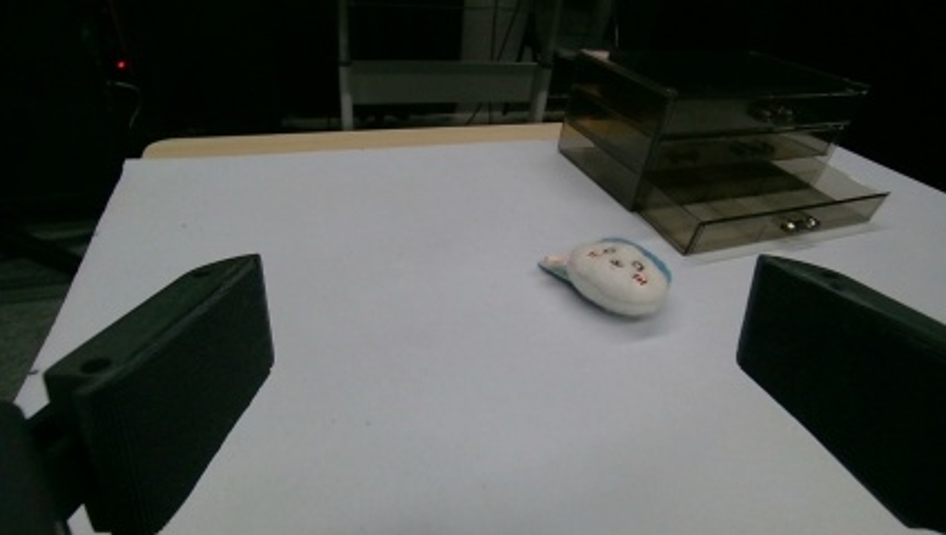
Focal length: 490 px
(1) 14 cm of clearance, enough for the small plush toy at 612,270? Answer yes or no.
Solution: yes
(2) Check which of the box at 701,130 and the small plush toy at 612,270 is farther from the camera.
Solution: the box
